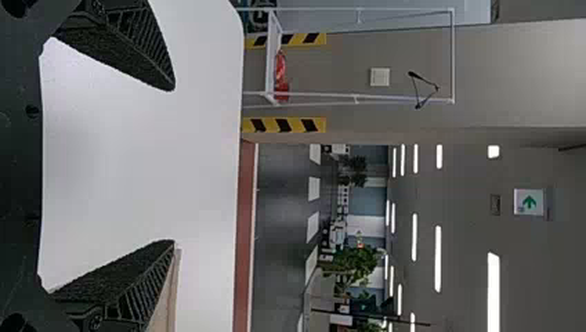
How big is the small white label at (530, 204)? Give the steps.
True size ~ 21.9 cm
Edges: (530, 190), (530, 215)
Size in the image = 215 - 190 = 25 px
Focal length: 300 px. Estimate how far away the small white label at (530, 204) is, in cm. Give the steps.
Depth = focal length * true size / size in the image = 300 * 21.9 / 25 = 262.8 cm
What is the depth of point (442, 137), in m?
2.304
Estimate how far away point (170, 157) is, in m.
0.354
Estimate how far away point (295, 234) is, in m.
5.225
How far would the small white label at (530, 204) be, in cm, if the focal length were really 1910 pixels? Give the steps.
Depth = focal length * true size / size in the image = 1910 * 21.9 / 25 = 1673.2 cm
